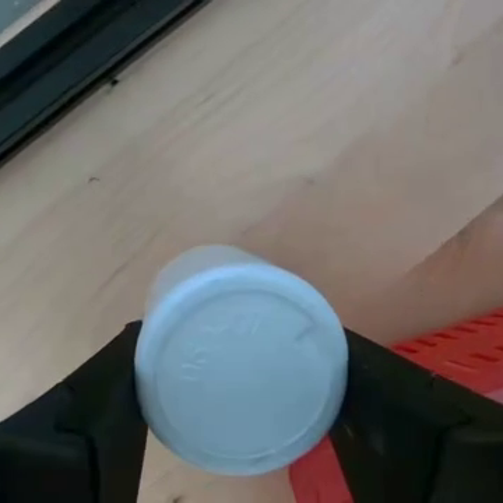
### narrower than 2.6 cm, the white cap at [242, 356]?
No.

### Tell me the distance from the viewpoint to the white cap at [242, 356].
3.2 in.

